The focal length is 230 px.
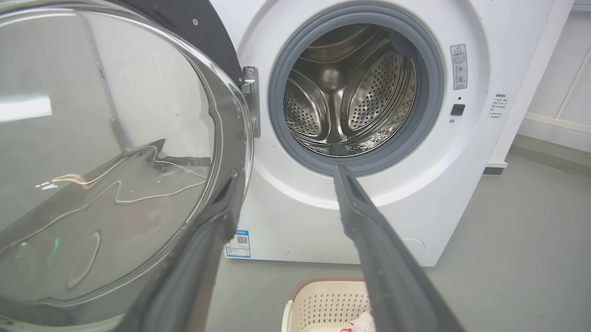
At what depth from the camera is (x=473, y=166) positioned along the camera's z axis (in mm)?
483

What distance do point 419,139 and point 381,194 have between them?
154mm

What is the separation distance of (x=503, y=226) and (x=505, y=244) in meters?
0.105

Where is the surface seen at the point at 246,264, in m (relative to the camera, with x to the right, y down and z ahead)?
(-0.139, 0.317, 0.681)

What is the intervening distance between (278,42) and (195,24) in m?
0.165

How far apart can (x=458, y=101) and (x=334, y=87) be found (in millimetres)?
436

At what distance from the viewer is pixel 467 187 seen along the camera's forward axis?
1.677ft

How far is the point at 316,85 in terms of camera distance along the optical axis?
2.647 ft

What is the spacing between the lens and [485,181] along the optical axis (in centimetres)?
110.1

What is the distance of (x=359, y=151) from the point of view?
1.805 feet

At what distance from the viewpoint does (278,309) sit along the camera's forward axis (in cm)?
56.7

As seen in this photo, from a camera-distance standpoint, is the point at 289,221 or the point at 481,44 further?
the point at 289,221

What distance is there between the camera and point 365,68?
0.782 m

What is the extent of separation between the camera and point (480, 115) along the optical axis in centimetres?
43.1

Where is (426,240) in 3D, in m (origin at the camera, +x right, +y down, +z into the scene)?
(0.356, 0.217, 0.598)

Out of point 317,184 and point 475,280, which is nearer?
point 317,184

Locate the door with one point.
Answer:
(115, 152)

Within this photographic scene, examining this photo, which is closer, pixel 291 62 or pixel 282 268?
pixel 291 62
